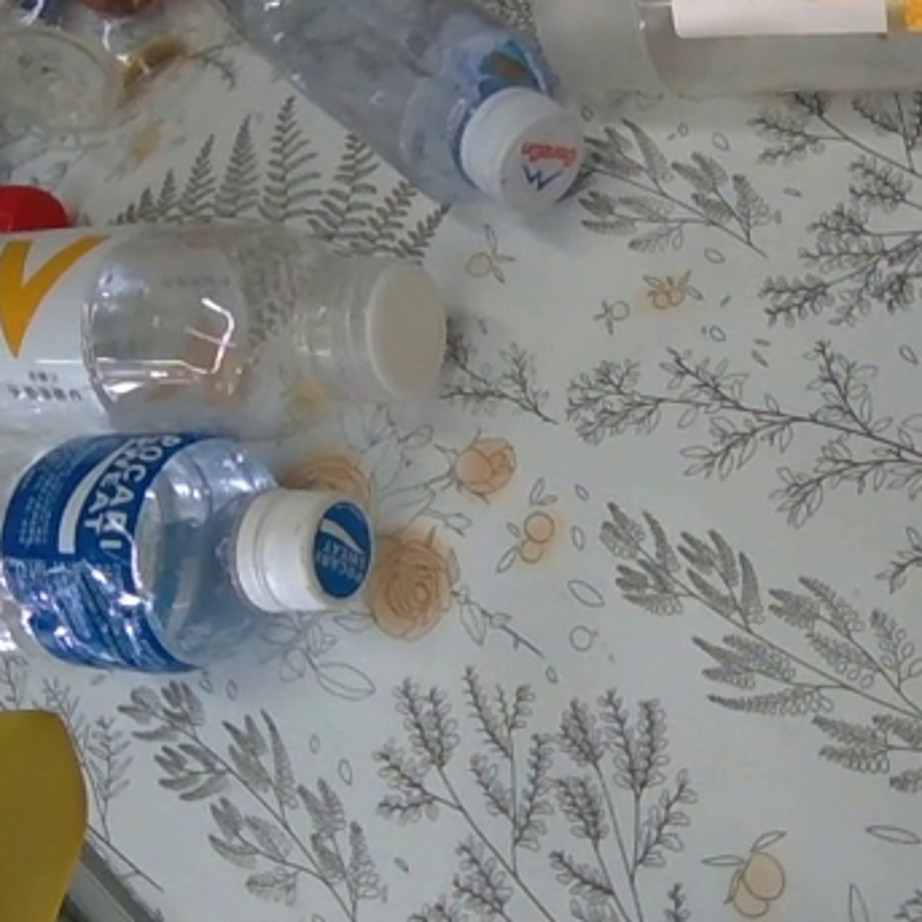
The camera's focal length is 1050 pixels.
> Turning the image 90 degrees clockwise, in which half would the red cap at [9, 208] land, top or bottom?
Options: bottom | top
top
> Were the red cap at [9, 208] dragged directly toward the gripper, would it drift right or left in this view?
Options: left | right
right
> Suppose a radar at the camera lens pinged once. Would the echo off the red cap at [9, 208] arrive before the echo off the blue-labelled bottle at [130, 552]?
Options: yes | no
no
